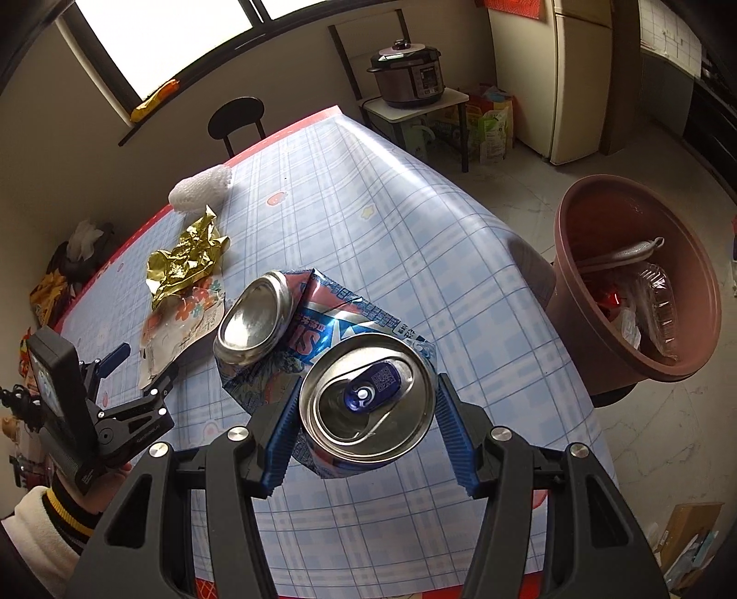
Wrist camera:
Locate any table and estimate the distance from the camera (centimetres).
column 392, row 240, 22.0 cm
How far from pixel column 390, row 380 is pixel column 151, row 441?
21.8 cm
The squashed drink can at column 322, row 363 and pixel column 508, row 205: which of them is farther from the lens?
pixel column 508, row 205
